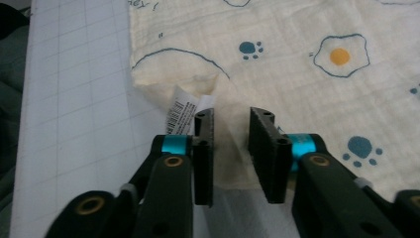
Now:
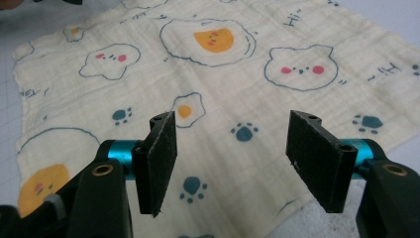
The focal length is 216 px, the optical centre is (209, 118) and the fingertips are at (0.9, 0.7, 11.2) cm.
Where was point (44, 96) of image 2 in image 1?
[153, 11]
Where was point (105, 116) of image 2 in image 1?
[230, 46]
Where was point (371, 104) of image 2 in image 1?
out of view
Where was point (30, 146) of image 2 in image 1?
[146, 63]
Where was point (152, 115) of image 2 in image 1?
[290, 56]
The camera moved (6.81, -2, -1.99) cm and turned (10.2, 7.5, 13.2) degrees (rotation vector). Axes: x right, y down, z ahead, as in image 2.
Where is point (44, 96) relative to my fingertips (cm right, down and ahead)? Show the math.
Same point in image 1: (153, 11)
Lens distortion: small
Corrected for the turn = (153, 11) rotated by (-10.2, -7.5, -13.2) degrees = (108, 69)
Shift in x = 108 - 44 = 64 px
Pixels from centre = 108 - 209 = -101 px
Depth = (focal length × move right - pixels from centre × move ahead) / shift = (216 × 6.81 - (-101) × (-1.99)) / 64 = (1470.96 - 200.99) / 64 = 1269.97 / 64 = 19.8 cm
Right of the camera ≈ -15.4 cm
Down from the camera ≈ -2.0 cm
From the fingertips = (right, down, depth) - fingertips = (-15.4, -2.0, 19.8) - (0.9, 0.7, 11.2) = (-16.3, -2.7, 8.6) cm
Would the fingertips close on that exact spot? no
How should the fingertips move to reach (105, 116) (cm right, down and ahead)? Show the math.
Same point in image 1: (230, 46)
Lens distortion: small
Corrected for the turn = (230, 46) rotated by (-10.2, -7.5, -13.2) degrees = (190, 87)
Shift in x = 190 - 105 = 85 px
Pixels from centre = 190 - 209 = -19 px
Depth = (focal length × move right - pixels from centre × move ahead) / shift = (216 × 6.81 - (-19) × (-1.99)) / 85 = (1470.96 - 37.81) / 85 = 1433.15 / 85 = 16.9 cm
Right of the camera = (x - centre x) × depth / focal length = (105 - 209) × 16.9 / 216 = -8.1 cm
Down from the camera = (y - centre y) × depth / focal length = (116 - 118) × 16.9 / 216 = -0.2 cm
From the fingertips = (right, down, depth) - fingertips = (-8.1, -0.2, 16.9) - (0.9, 0.7, 11.2) = (-9.0, -0.9, 5.7) cm
Would the fingertips close on that exact spot? no
